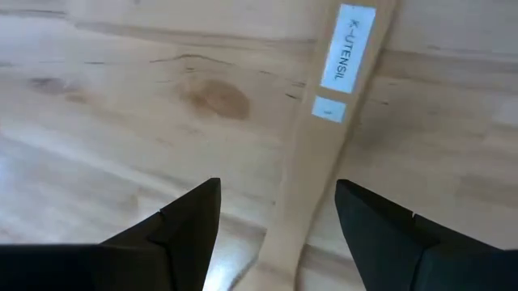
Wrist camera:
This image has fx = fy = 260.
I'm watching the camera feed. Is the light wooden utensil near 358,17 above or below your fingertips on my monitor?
In the camera image, the light wooden utensil near 358,17 is above the fingertips.
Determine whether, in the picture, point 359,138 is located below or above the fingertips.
In the picture, point 359,138 is above the fingertips.
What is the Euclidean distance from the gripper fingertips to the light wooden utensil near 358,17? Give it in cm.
About 7.5 centimetres straight-line.
